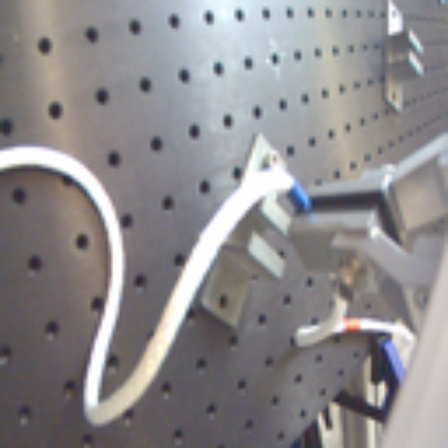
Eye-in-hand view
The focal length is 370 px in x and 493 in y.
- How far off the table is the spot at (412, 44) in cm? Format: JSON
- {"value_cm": 2.6}
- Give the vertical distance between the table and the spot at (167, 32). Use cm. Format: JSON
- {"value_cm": 0.0}
